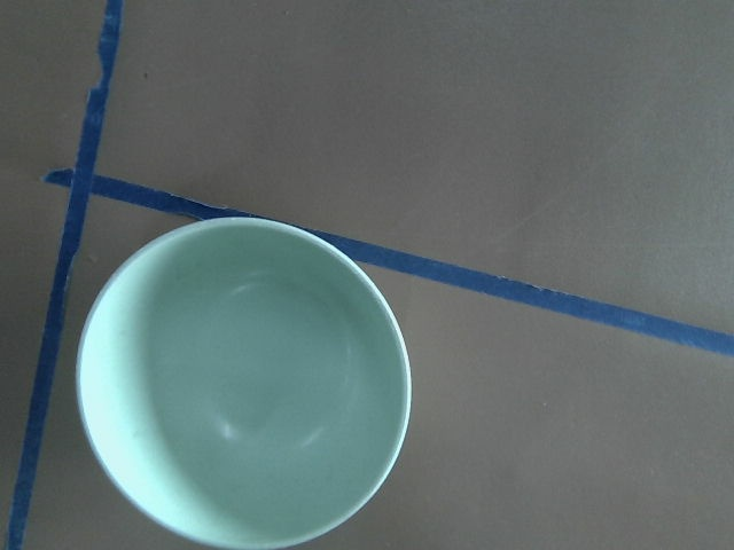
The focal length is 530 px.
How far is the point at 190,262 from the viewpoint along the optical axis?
0.23 metres

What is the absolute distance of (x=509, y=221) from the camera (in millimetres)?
253

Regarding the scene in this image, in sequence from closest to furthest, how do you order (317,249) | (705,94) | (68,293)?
(317,249), (705,94), (68,293)

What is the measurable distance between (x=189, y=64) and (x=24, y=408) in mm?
196

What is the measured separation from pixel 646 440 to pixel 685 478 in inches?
1.09

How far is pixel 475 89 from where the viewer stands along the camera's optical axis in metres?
0.25

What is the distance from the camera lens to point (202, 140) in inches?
10.11

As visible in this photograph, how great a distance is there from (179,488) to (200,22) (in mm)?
214

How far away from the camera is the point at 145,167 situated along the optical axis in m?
0.26

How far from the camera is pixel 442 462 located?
0.876 ft

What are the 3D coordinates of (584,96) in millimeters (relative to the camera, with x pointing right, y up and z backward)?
(100, 82, -246)

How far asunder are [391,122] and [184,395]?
16.4 centimetres

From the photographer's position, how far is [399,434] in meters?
0.21

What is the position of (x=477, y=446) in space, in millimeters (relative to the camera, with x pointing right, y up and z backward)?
(55, -87, -265)

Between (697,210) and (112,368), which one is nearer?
(112,368)

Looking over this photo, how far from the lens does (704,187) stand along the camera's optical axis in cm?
24.7

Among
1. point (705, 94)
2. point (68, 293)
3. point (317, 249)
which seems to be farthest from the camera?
point (68, 293)

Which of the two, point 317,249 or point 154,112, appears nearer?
point 317,249

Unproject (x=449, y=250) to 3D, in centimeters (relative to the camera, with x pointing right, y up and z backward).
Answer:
(3.9, 1.1, -25.6)

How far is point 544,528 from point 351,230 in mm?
179

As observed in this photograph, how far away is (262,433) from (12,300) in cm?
14.6

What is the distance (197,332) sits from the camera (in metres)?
0.25

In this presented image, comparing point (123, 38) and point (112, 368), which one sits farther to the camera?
point (123, 38)
